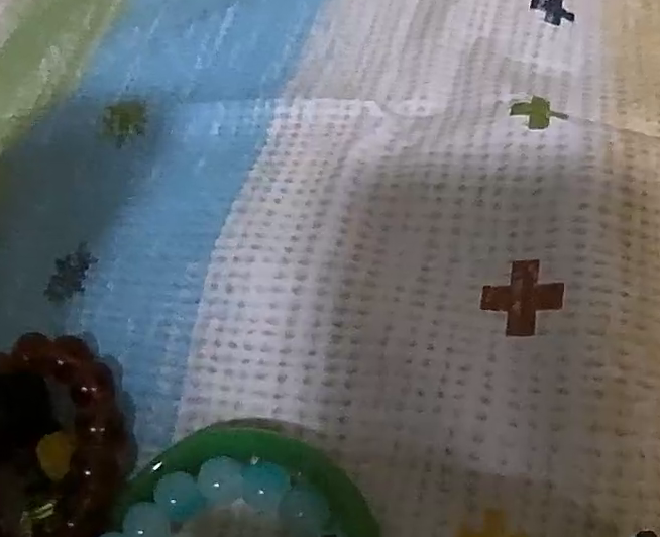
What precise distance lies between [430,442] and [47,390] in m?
0.111

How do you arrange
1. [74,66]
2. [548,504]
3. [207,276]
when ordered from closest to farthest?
[548,504]
[207,276]
[74,66]

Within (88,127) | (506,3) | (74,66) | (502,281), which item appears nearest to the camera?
(502,281)

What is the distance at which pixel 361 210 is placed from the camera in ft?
0.550

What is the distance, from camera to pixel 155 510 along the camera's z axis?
0.135 metres

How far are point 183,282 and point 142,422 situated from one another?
0.040 m

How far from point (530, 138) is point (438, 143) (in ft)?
0.085

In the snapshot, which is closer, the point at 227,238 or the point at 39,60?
the point at 227,238

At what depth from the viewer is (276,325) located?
156mm

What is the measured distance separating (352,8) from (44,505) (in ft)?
0.617

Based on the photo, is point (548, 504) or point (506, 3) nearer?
point (548, 504)

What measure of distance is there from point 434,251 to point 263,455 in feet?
0.213

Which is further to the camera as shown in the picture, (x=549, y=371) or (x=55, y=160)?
(x=55, y=160)

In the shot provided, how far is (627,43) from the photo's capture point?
183 mm

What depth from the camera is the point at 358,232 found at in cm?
16.4

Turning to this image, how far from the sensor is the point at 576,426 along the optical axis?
124mm

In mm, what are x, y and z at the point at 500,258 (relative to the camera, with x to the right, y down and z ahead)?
(42, -3, 150)

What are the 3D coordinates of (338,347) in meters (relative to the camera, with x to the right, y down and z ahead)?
(0.002, 0.019, 0.149)

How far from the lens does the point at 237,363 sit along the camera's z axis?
0.154 metres

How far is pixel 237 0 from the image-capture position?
0.243m

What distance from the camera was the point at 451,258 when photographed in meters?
0.153

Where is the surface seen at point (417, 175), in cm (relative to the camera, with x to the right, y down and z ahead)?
(2.3, -2.6, 16.9)

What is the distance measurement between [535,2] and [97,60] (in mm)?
178
